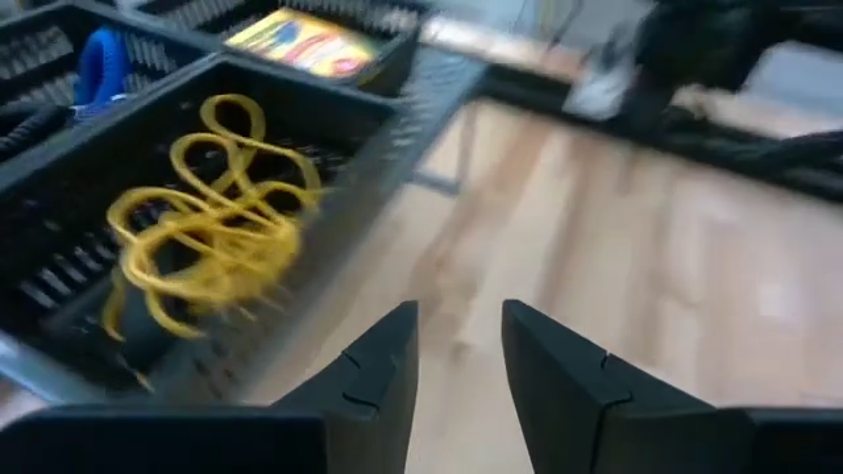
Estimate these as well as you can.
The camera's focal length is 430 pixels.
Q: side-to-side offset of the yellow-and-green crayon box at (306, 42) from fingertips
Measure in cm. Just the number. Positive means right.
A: -8.7
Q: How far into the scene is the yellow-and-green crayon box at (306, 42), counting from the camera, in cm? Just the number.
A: 27.1
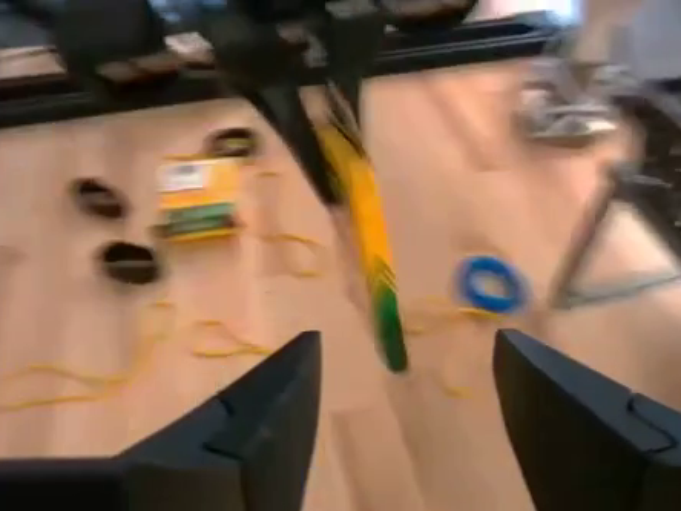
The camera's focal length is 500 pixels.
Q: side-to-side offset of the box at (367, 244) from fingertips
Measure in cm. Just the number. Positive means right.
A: -1.2
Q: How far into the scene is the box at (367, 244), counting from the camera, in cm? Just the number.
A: 20.0
